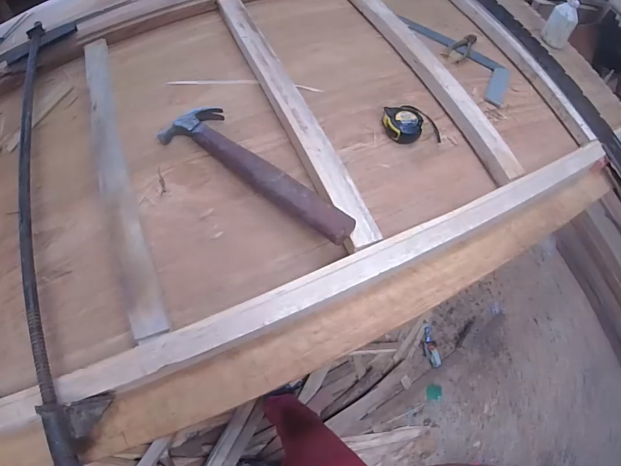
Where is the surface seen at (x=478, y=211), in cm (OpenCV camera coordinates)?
(24.8, -3.4, 55.1)

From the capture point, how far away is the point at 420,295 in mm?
526

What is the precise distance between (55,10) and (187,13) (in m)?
0.64

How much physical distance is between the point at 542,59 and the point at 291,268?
75.1 cm

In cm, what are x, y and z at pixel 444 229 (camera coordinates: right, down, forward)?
(18.4, -0.5, 52.6)

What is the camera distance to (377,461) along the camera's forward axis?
134.9 cm

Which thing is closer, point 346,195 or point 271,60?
point 346,195

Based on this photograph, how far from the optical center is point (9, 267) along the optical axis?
472mm

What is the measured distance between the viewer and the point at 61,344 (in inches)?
17.61

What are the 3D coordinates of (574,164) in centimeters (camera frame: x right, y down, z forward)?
(50.5, -13.5, 63.2)

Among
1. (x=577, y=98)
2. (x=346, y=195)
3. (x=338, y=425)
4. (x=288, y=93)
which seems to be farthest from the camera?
(x=338, y=425)

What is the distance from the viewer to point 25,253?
41.7 cm

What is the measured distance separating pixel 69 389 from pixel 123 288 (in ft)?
0.48

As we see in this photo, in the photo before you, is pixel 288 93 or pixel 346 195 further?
pixel 288 93

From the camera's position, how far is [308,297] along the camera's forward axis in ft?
1.53

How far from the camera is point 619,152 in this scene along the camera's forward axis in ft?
2.09

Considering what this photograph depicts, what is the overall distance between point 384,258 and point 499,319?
1.46 metres

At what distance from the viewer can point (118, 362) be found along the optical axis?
413 mm

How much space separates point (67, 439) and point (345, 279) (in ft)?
1.25

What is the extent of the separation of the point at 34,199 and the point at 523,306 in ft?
6.32

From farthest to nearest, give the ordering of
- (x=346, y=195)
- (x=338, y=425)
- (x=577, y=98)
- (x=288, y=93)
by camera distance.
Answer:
(x=338, y=425) > (x=577, y=98) > (x=288, y=93) > (x=346, y=195)

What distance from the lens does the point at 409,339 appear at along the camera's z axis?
1592mm
